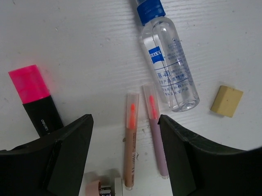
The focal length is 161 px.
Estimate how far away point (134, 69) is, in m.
0.171
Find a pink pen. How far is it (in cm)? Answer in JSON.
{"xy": [158, 147], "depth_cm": 19.0}
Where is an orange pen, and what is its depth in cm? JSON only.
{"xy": [130, 162], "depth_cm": 18.7}
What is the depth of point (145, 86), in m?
0.175
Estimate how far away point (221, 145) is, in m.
0.078
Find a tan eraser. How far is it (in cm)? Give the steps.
Position in the image: (226, 101)
Edges: (221, 114), (232, 87)
Span in the image = sqrt((232 - 221)^2 + (114 - 87)^2) = 29 px
True span: about 3.3 cm
Distance = focal length * true span / span in the image = 161 * 3.3 / 29 = 18.3 cm
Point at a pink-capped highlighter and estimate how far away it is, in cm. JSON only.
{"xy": [35, 96], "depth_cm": 15.2}
